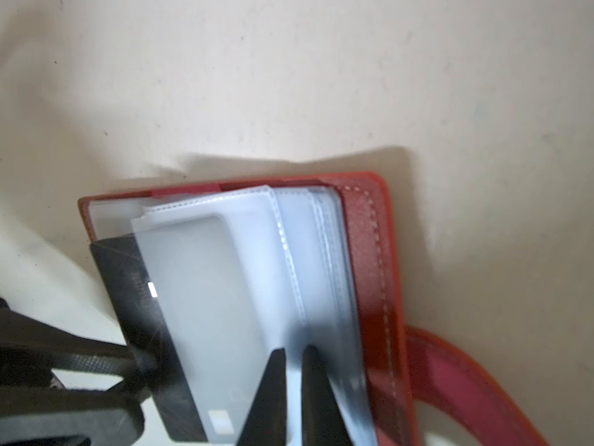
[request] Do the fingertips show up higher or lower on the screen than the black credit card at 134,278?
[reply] The fingertips are lower in the picture.
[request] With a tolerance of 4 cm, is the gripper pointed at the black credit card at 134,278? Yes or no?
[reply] no
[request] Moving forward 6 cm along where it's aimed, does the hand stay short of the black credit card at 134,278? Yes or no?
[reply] no
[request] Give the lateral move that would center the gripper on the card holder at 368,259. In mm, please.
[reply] Something like 19 mm right.
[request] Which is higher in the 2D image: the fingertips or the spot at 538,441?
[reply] The fingertips are higher in the 2D image.
